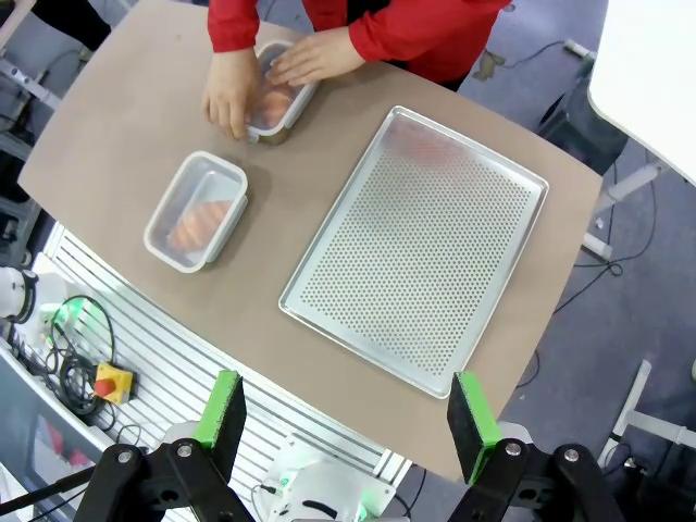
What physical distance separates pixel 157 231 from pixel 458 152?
1.761 ft

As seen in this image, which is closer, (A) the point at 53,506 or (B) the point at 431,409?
(B) the point at 431,409

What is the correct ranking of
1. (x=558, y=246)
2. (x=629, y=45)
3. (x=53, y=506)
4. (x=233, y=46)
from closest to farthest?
1. (x=233, y=46)
2. (x=558, y=246)
3. (x=629, y=45)
4. (x=53, y=506)

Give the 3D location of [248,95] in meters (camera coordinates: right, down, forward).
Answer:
(-0.165, -0.283, 0.585)

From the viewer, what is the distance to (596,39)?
5.234 feet

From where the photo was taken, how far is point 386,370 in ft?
1.948

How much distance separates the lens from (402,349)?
0.604 m

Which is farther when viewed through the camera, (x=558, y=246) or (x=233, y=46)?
(x=558, y=246)

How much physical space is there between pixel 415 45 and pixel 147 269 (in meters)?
0.600

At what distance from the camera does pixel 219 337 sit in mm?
635

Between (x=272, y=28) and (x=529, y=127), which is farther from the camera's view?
(x=529, y=127)

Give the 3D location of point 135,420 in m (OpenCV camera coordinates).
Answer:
(-0.492, 0.348, 0.766)

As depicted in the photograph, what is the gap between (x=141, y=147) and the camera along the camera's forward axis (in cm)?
70.3

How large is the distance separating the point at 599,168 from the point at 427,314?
3.443ft

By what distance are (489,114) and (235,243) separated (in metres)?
0.508

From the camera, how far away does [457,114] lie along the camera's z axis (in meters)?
0.654

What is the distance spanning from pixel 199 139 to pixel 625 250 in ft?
5.551

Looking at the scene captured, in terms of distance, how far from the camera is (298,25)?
1.741m

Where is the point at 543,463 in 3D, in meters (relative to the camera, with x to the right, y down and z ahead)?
(0.055, 0.056, 0.093)

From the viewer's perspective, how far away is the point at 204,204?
0.637 meters

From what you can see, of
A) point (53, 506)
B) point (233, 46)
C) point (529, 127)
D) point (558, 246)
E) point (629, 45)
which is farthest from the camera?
point (529, 127)

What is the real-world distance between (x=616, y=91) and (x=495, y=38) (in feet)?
4.196

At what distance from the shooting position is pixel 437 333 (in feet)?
1.980
